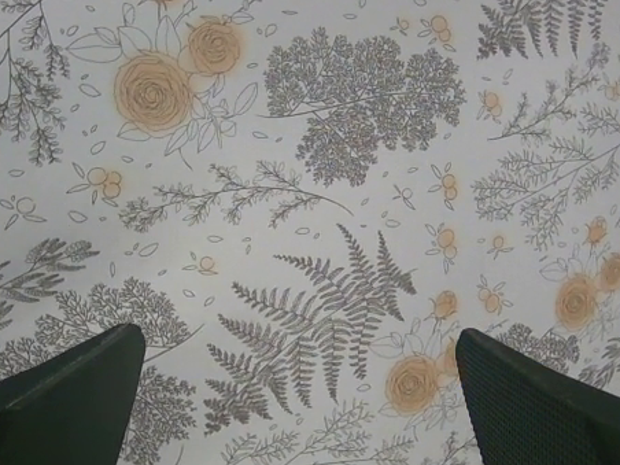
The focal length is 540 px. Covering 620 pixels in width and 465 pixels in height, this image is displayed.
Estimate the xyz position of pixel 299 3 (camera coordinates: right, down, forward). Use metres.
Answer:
(-0.006, -0.126, 0.307)

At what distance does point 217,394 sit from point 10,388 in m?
0.219

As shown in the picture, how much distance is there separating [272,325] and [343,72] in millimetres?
153

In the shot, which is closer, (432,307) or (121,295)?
(121,295)

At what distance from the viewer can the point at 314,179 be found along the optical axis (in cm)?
31.6

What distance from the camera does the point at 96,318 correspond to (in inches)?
10.89

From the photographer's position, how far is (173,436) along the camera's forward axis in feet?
0.967

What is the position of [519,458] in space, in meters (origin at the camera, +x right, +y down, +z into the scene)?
(0.042, 0.045, 0.104)

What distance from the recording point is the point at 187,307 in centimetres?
29.4

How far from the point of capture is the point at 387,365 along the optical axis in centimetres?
34.3

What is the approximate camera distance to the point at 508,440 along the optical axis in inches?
4.31

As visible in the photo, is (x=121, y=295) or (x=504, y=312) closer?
(x=121, y=295)

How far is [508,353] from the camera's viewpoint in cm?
12.0

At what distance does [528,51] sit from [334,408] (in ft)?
0.873

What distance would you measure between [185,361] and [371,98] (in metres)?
0.187

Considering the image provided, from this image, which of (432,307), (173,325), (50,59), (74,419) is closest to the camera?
(74,419)

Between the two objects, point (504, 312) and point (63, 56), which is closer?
point (63, 56)

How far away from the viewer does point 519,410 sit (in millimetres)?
104

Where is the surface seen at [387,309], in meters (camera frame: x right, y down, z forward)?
(0.049, 0.049, 0.340)

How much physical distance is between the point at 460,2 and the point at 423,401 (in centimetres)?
25.6

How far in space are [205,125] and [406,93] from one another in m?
0.126

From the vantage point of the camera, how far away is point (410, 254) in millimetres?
344

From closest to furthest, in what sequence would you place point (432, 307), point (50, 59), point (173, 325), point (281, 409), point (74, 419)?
point (74, 419) → point (50, 59) → point (173, 325) → point (281, 409) → point (432, 307)
